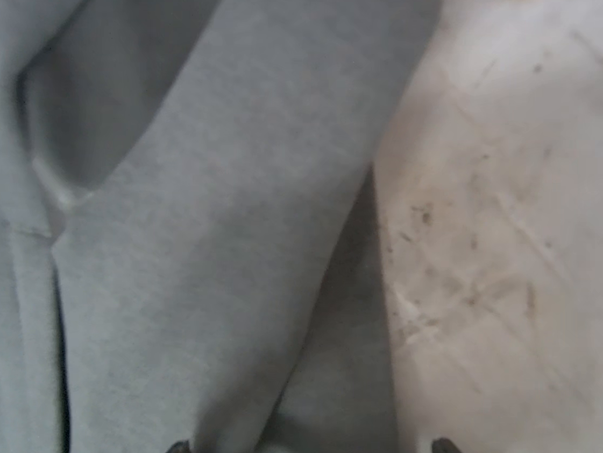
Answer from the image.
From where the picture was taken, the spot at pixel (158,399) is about 10 cm away.
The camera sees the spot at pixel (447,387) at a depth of 9 cm.
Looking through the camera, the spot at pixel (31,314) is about 11 cm away.
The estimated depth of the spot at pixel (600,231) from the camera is 8 cm.
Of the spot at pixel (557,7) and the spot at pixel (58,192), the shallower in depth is the spot at pixel (557,7).
